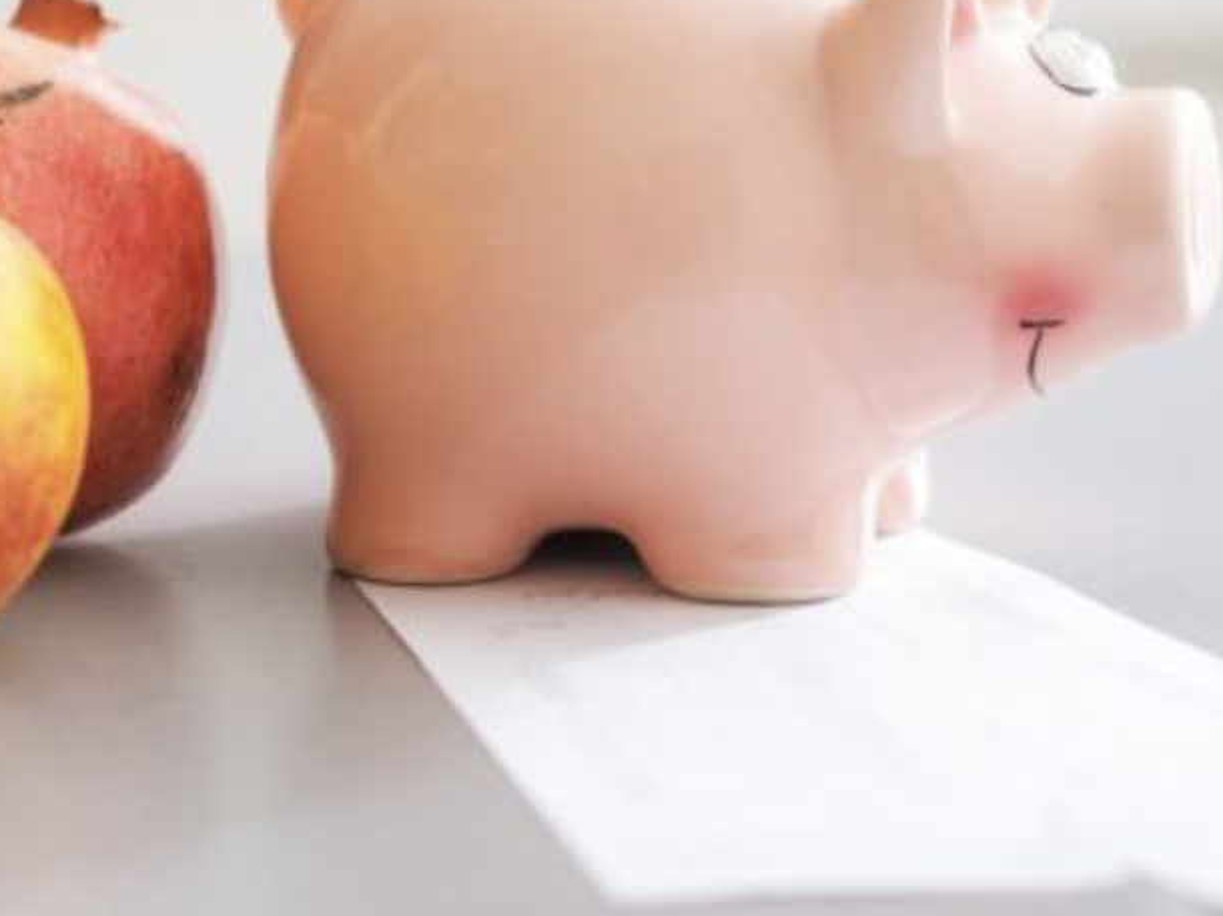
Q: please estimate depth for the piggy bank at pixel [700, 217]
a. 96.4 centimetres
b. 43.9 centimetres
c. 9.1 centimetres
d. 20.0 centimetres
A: a
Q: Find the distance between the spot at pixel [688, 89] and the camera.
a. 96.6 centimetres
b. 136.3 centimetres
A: a
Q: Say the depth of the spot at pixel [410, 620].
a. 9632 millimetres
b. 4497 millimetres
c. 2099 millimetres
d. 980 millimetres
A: d
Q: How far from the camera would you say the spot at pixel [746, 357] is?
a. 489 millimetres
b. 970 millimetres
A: b
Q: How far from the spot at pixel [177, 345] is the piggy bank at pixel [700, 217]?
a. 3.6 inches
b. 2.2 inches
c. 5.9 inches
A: a
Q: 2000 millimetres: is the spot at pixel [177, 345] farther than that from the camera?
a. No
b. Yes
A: a
